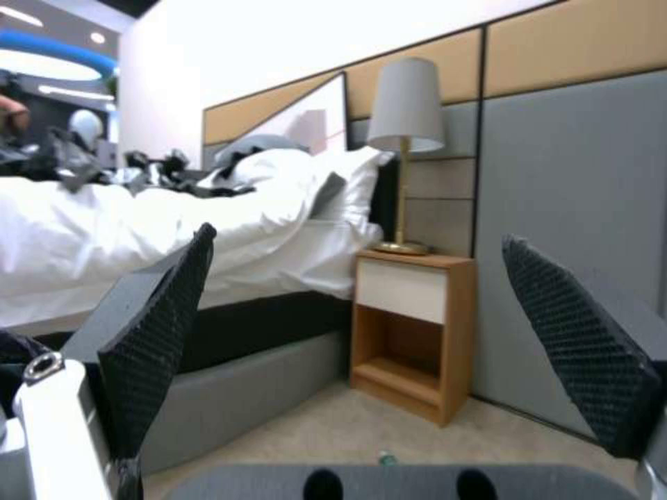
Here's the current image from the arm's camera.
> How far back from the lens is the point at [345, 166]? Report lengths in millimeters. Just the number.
1466
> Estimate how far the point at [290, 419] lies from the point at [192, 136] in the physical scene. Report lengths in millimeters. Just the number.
2214
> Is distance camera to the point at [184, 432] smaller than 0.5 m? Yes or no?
no
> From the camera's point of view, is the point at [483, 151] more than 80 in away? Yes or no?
no
